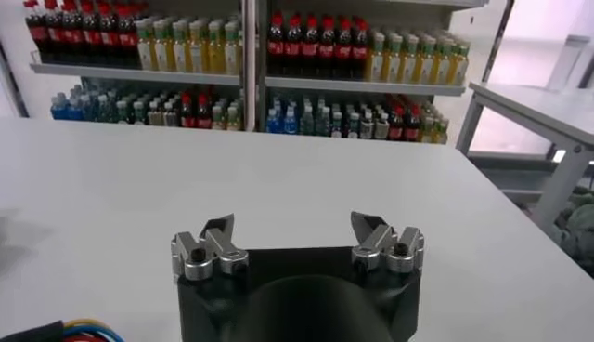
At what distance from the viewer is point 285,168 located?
478 millimetres

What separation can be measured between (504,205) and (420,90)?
1.043 meters

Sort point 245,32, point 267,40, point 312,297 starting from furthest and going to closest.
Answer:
point 267,40, point 245,32, point 312,297

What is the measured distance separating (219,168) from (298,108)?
43.78 inches

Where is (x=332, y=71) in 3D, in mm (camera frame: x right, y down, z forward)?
(143, -456, 1357)

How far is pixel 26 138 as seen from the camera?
0.514 m

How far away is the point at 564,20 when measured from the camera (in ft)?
5.867

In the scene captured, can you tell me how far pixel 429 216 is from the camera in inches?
15.49

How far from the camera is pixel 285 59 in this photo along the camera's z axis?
1326mm

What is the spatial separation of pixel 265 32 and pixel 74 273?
1193mm

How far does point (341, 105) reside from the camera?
1.588m

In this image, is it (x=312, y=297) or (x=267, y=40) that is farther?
(x=267, y=40)

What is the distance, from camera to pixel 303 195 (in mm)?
416

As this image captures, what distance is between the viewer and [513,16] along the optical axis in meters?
1.753

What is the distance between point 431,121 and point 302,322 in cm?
147.4

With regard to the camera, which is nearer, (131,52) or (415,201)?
(415,201)

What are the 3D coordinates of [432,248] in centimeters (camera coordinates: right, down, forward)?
(14.6, 8.2, 34.1)

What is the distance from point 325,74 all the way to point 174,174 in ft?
3.461

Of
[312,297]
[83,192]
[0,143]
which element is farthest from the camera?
[0,143]

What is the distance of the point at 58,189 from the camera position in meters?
0.393

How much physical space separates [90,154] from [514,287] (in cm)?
58.3

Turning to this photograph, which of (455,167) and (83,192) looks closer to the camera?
(83,192)

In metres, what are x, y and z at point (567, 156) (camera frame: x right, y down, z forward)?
(0.691, -0.047, 0.789)
